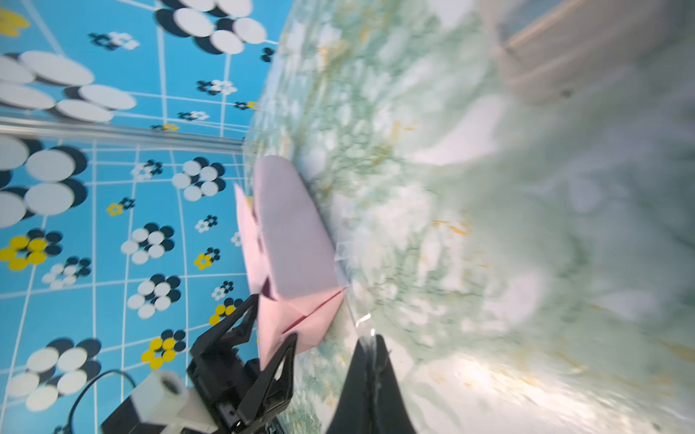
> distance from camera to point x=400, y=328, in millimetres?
Depth: 202 mm.
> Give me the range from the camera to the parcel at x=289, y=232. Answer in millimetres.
About 272 mm.
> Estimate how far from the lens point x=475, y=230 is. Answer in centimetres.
It's 14.4 cm away.
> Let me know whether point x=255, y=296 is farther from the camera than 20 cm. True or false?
true
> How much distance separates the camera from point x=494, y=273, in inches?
Around 5.4 in.
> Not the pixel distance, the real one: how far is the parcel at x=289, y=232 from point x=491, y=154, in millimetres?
About 214 mm.
